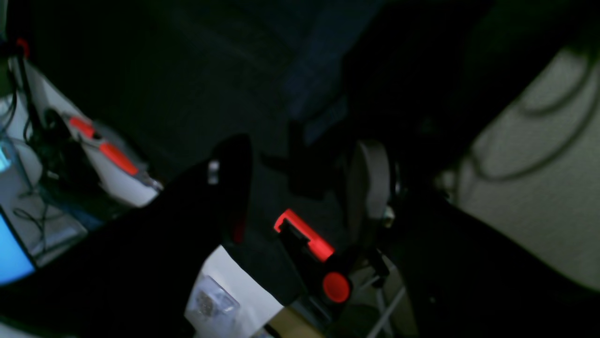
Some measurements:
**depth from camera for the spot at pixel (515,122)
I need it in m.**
0.719 m.

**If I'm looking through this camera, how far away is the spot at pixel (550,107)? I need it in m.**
0.664 m.

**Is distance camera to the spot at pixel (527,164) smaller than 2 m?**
Yes.

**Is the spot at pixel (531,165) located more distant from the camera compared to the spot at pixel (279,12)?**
Yes.

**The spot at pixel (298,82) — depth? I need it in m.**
0.207 m.

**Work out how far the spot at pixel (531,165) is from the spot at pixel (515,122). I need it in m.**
0.139 m.

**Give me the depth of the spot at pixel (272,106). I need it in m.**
0.230 m.

